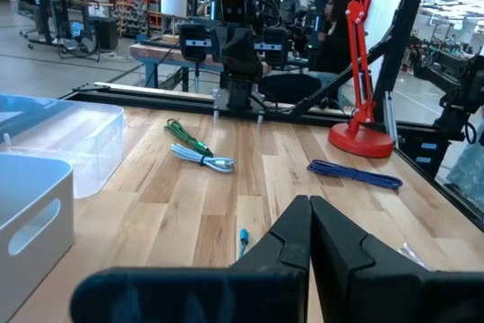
Q: Quick sanity check: is the white bin at 32,178 closer than 500 millimeters to the end effector tips?
a: No b: Yes
A: b
